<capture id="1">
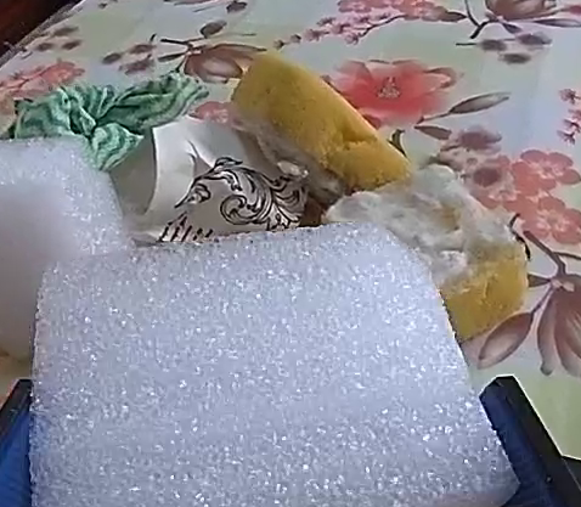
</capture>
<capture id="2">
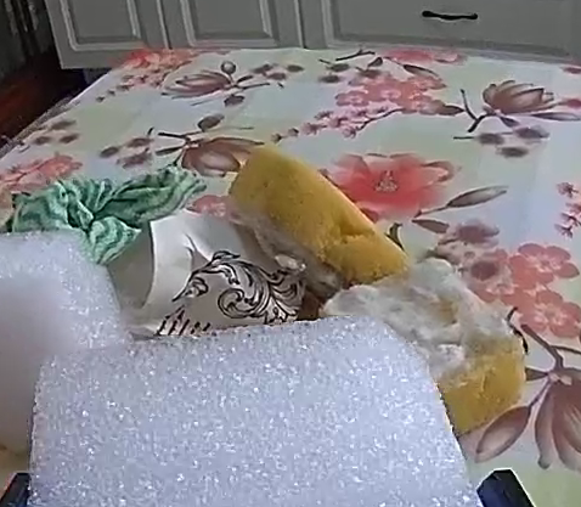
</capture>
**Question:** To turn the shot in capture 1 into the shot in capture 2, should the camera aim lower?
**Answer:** no

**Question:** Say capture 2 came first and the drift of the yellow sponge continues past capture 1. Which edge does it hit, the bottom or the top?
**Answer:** the top

